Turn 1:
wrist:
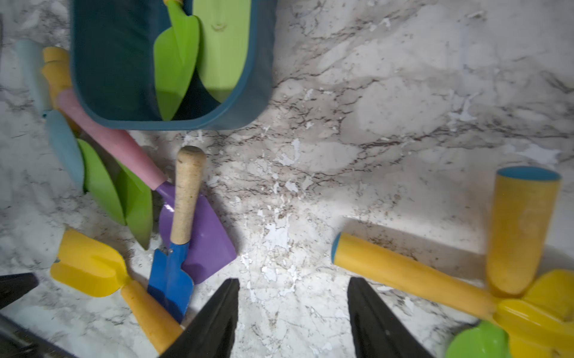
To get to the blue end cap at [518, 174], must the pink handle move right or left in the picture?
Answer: Right
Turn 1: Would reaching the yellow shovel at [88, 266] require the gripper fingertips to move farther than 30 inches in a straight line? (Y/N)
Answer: N
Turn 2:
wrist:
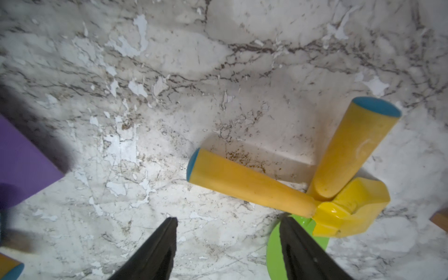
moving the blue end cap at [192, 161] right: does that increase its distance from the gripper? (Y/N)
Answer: N
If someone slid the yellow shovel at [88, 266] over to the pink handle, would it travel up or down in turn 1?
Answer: Up
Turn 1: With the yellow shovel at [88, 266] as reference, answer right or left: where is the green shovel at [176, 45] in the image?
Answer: Right
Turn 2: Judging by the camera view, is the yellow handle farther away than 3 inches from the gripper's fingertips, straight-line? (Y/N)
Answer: N
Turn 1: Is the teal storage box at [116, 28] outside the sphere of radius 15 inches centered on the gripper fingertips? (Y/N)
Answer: N
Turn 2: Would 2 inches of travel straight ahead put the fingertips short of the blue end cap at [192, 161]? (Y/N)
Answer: N
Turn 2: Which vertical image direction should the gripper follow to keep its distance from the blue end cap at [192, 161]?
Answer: Down
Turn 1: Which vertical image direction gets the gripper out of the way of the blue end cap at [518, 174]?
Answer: Down
